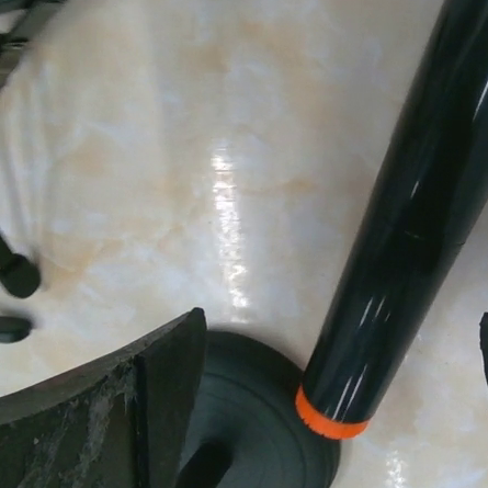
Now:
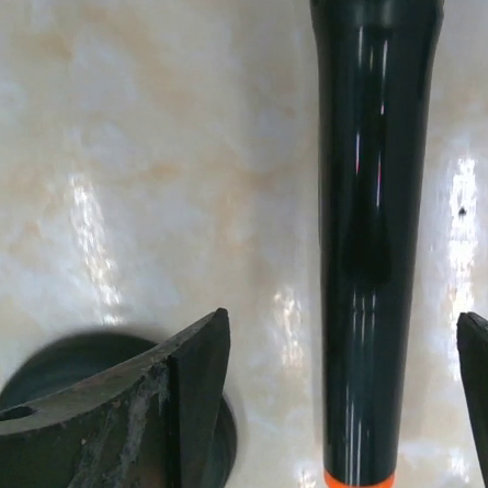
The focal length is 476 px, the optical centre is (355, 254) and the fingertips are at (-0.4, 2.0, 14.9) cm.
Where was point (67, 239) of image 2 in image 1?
[206, 242]
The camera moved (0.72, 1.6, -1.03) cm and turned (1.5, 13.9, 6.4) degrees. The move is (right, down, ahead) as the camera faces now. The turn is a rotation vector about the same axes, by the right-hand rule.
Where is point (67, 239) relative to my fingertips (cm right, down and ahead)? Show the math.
In image 1: (206, 242)
Lens distortion: small
Without the rotation = (206, 242) rotated by (-1.5, -13.9, -6.4) degrees = (66, 279)
Disparity in y = 279 − 239 = 40 px
Pixels from centre = 279 − 254 = 25 px
Depth = (focal length × move down − pixels from centre × move ahead) ÷ disparity = (476 × 1.6 − 25 × (-1.03)) ÷ 40 = (761.6 − (-25.75)) ÷ 40 = 787.35 ÷ 40 = 19.7 cm
Right of the camera ≈ -12.1 cm
Down from the camera ≈ -0.6 cm
Offset = (right, down, depth) − fingertips = (-12.1, -0.6, 19.7) − (-0.4, 2.0, 14.9) = (-11.7, -2.6, 4.8) cm
Is that point where the fingertips would close? no
